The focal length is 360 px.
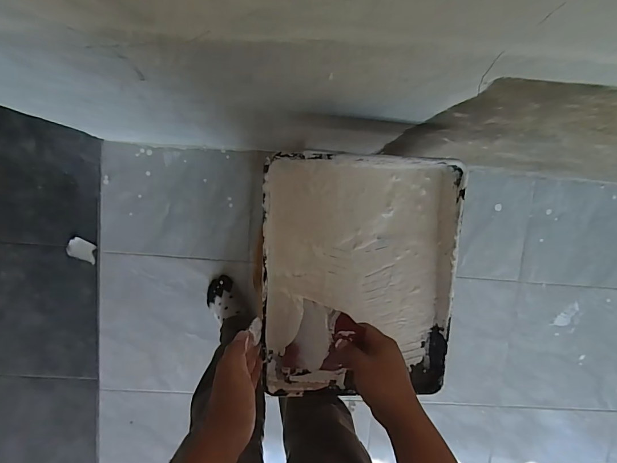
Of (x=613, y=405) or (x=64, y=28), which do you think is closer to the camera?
(x=64, y=28)

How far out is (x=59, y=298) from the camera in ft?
3.346

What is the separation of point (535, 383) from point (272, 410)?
0.813 m

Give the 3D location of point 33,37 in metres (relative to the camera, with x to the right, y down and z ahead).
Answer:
(-0.222, -0.156, 0.305)

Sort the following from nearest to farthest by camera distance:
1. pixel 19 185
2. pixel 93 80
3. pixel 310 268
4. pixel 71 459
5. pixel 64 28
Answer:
pixel 64 28
pixel 93 80
pixel 310 268
pixel 19 185
pixel 71 459

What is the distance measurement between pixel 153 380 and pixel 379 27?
3.555 feet

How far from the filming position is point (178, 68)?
35.1 centimetres

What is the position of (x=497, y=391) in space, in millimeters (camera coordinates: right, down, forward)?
(573, 486, 1059)

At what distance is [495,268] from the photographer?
1.018m

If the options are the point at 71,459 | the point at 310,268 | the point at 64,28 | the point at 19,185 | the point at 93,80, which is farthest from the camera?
the point at 71,459

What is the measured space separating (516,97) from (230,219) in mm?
766

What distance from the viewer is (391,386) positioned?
0.418 metres

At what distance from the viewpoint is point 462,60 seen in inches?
10.78

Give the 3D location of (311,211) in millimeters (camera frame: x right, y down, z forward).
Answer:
(5, -29, 538)

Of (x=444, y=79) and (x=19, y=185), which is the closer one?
(x=444, y=79)

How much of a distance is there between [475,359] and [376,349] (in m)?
0.745

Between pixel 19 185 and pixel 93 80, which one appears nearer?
pixel 93 80

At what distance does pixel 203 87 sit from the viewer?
1.344 feet

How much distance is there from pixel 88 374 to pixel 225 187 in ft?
2.157

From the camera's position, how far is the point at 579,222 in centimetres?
100.8

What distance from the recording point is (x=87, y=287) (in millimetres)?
1031

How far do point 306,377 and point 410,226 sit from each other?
283mm

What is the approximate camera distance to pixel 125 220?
3.192 ft
